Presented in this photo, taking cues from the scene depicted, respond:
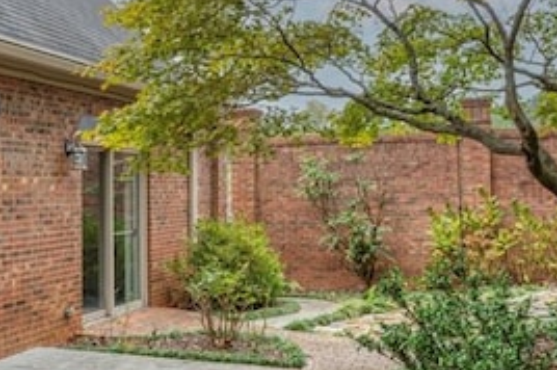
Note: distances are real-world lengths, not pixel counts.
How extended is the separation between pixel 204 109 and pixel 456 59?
7.37 feet

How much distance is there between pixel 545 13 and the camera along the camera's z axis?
6954 mm

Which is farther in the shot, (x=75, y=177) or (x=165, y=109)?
(x=75, y=177)

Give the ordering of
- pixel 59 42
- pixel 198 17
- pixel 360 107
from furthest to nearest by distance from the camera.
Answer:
pixel 59 42, pixel 360 107, pixel 198 17

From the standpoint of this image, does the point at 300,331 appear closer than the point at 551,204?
Yes

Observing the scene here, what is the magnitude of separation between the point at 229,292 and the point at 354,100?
299cm

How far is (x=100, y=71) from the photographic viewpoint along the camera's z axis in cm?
671

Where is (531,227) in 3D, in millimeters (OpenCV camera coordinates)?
(3661, 608, 12108)

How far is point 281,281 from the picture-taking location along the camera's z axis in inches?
458

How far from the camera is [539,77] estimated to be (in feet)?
20.8

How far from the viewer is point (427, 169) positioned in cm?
1279

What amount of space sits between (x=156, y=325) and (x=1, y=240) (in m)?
2.73

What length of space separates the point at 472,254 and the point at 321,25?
6.73 meters

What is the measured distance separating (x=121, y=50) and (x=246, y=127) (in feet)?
4.35

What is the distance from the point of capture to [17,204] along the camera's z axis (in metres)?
7.50

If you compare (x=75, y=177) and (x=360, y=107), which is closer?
(x=360, y=107)

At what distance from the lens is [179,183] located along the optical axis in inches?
451

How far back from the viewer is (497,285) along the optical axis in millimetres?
4474

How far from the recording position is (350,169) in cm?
1305

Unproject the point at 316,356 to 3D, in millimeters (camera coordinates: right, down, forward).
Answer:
(353, 1626, 7786)

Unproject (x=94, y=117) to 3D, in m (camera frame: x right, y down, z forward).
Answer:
(-2.06, -0.76, 8.82)

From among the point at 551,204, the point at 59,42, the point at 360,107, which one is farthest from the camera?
the point at 551,204

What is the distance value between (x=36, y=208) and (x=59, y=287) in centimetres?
97
